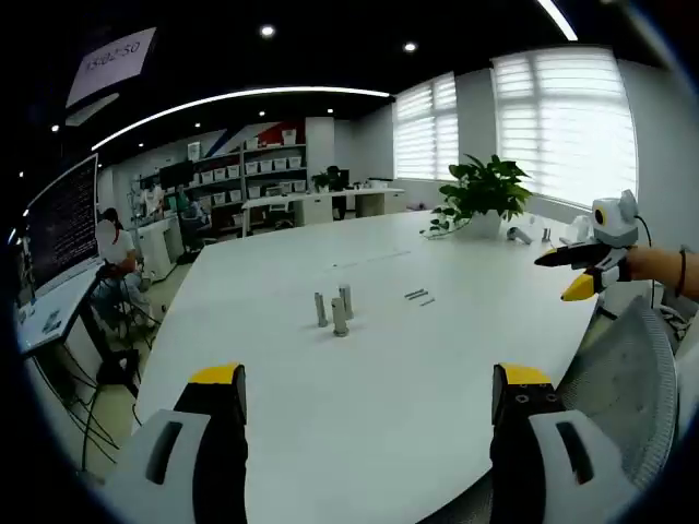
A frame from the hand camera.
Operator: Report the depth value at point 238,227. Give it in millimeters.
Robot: I'd estimate 4472 millimeters.
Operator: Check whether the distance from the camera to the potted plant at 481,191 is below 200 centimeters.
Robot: Yes
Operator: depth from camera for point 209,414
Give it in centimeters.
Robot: About 5.7 centimeters.
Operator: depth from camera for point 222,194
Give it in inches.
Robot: Roughly 166.0 inches from the viewpoint.
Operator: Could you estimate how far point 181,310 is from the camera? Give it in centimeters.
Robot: Close to 41.4 centimeters.
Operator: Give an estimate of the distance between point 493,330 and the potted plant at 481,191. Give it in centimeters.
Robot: 65.1 centimeters or so.
